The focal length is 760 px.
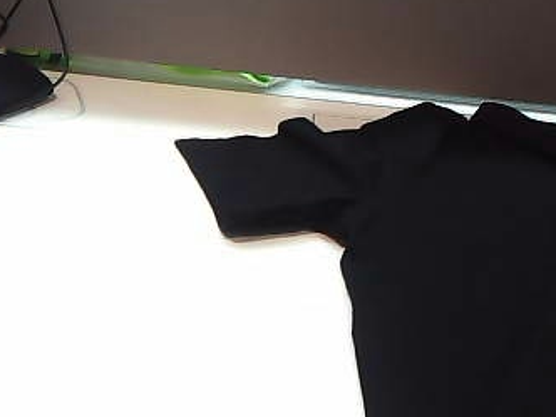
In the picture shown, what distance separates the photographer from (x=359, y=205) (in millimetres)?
530

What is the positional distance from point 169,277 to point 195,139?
0.670 ft

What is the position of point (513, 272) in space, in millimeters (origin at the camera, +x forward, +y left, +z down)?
(446, -140, 38)

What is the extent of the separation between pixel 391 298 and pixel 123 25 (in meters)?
0.439

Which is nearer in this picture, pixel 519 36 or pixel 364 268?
pixel 364 268

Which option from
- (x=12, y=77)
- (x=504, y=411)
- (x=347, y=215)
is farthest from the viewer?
(x=12, y=77)

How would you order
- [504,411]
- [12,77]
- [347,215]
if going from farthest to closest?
[12,77], [347,215], [504,411]

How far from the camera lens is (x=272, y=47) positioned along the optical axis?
2.421ft

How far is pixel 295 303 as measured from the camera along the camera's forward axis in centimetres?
43.4

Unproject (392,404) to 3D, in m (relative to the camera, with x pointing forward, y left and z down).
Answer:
(0.361, -0.055, 0.094)

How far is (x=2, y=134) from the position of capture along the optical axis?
0.623 m

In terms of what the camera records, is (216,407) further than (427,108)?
No

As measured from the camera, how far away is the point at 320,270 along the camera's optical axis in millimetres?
470

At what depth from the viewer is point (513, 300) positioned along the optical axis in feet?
1.372

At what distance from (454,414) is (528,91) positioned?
1.544ft

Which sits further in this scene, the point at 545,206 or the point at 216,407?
the point at 545,206

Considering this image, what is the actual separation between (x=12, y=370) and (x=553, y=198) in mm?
388

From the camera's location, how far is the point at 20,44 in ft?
2.495

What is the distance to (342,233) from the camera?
0.503 m

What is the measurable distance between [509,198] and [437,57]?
0.751 feet

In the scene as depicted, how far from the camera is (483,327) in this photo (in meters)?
0.397

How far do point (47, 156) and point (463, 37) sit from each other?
15.45 inches

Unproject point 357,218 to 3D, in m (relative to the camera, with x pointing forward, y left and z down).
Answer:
(0.511, -0.054, 0.007)
